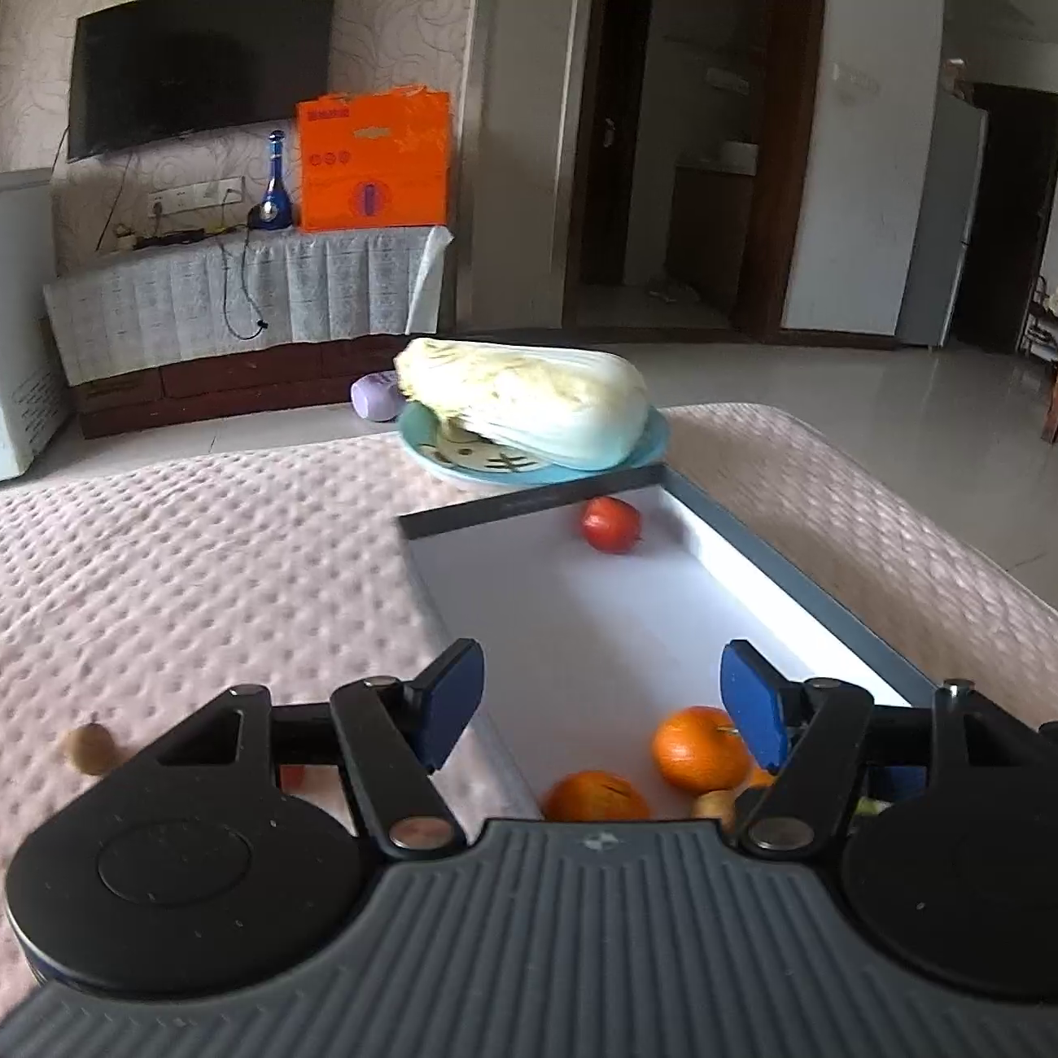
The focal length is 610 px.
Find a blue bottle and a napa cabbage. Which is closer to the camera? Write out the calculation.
Blue bottle: at (273, 188), depth: about 145.8 cm
Napa cabbage: at (522, 402), depth: about 41.7 cm
Compare the depths: 41.7 < 145.8
Answer: napa cabbage
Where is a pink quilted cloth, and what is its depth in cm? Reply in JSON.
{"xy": [181, 570], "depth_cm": 31.2}
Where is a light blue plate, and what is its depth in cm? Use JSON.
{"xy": [653, 439], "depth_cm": 45.1}
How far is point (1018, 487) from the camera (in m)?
1.758
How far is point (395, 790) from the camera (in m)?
0.068
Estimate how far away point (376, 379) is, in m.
1.561
